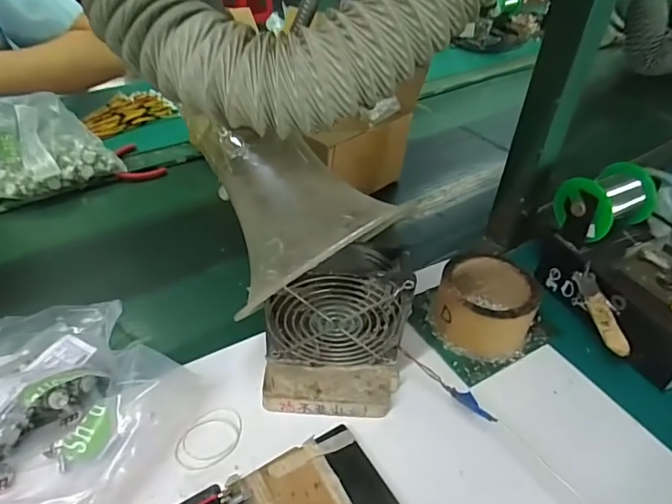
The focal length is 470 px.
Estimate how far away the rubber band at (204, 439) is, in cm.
39.2
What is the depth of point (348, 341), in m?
0.359
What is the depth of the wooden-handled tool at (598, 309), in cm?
46.2
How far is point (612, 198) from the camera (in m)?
0.469
